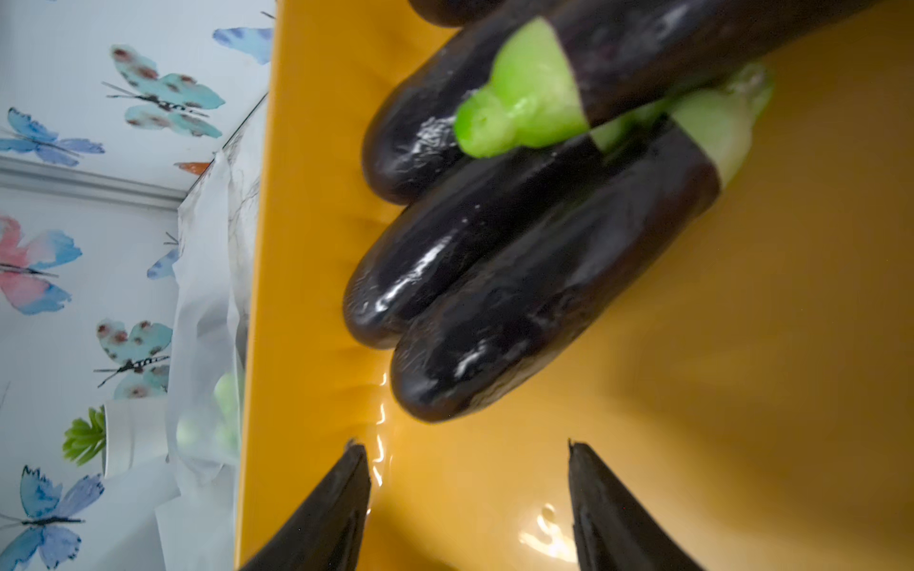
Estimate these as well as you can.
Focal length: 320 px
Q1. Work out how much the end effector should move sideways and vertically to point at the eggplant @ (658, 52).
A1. I'd say 4.0 cm right and 9.8 cm up.

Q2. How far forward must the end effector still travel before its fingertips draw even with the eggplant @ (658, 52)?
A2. 1.6 cm.

